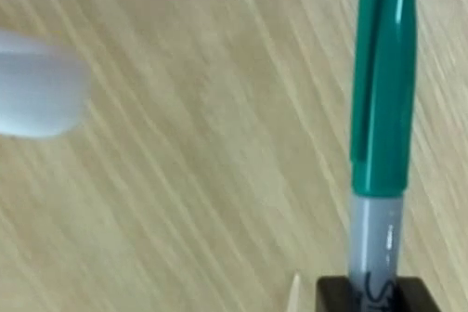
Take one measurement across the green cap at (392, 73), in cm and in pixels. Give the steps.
True size ≈ 1.3 cm
Opposite edges: (355, 72), (415, 75)
Size in pixels = √((415 - 355)² + (75 - 72)²) = 60 px
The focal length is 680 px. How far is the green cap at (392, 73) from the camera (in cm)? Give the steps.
Distance = focal length · true size / size in pixels = 680 · 1.3 / 60 = 14.7 cm
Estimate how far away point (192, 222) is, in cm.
24.9
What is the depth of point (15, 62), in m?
0.149
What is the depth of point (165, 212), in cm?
24.7
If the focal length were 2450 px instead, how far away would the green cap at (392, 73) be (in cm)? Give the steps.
Distance = focal length · true size / size in pixels = 2450 · 1.3 / 60 = 53.1 cm
